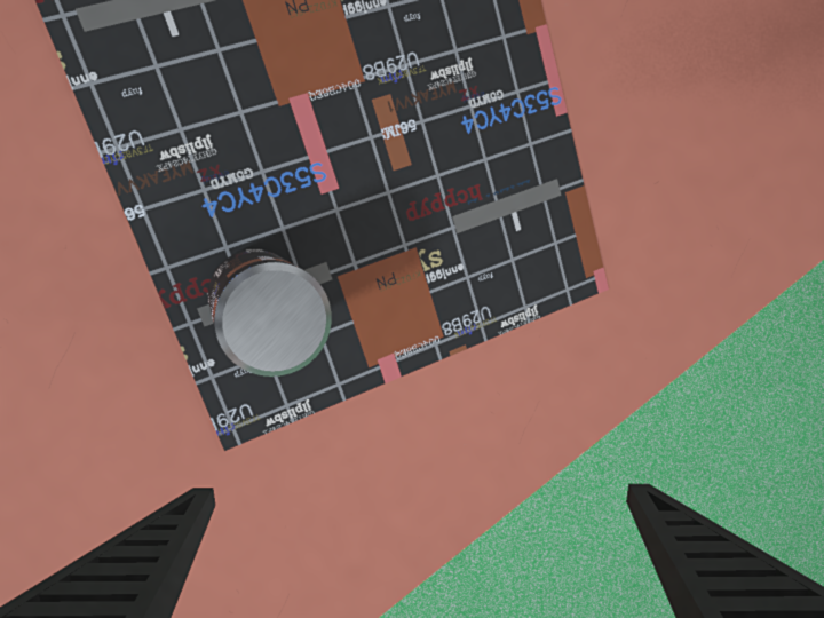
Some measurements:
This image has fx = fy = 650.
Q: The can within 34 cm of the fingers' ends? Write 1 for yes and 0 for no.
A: 1
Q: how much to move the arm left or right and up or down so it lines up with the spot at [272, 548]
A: left 11.4 cm, then down 28.5 cm
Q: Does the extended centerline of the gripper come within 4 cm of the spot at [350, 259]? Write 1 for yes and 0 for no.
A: 0
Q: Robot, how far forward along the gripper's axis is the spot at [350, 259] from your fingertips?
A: 37.7 cm
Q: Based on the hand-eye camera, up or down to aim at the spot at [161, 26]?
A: up
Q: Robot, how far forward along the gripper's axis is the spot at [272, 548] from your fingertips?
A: 31.0 cm
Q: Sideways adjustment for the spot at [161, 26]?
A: left 17.1 cm
